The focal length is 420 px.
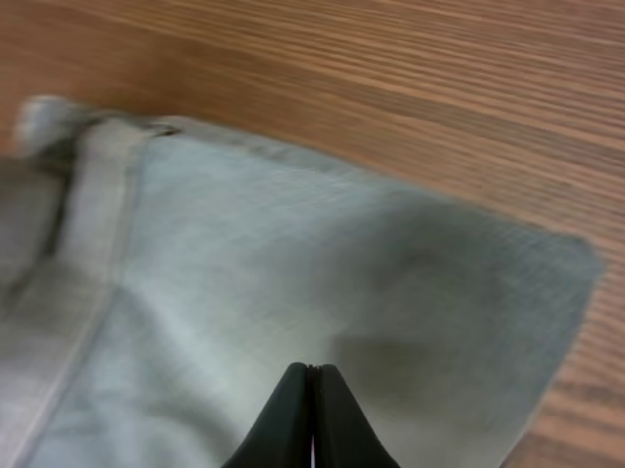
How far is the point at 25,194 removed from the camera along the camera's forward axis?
204 millimetres

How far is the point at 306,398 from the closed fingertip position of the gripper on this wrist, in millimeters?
16

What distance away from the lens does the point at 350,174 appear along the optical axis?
0.198m

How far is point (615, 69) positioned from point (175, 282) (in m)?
0.217

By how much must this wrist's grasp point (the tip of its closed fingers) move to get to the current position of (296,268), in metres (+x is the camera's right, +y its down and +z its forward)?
(-0.007, -0.019, 0.095)

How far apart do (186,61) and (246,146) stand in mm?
69

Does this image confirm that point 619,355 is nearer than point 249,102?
Yes

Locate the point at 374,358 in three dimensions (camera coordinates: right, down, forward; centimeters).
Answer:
(2.6, 5.3, 17.9)

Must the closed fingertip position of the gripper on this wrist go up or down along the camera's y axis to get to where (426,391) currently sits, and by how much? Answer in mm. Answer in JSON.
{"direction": "down", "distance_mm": 31}

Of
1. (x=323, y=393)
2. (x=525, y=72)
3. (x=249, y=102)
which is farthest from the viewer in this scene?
(x=249, y=102)

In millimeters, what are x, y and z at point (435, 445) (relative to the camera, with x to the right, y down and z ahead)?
(50, 85, 170)

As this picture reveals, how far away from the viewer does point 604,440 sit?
0.160 metres

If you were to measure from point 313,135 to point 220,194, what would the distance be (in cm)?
5.3

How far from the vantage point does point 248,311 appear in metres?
0.190

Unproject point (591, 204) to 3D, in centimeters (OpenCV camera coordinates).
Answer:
(11.6, -1.2, 17.4)

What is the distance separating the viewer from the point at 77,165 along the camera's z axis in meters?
0.209

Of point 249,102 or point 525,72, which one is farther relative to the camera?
point 249,102

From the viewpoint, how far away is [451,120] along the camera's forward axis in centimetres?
19.3

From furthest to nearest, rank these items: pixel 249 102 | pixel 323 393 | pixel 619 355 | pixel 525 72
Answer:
pixel 249 102 → pixel 525 72 → pixel 619 355 → pixel 323 393

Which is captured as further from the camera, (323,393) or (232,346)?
(232,346)

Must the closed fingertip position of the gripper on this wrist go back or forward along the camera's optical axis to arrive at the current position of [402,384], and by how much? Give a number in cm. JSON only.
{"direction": "forward", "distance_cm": 8.1}

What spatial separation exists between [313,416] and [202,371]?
4.90 inches

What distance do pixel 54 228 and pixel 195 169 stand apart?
0.076 metres

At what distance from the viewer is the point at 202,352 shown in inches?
7.46

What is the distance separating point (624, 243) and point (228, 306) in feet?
0.551

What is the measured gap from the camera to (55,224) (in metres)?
0.205

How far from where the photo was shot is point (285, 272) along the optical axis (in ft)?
0.625
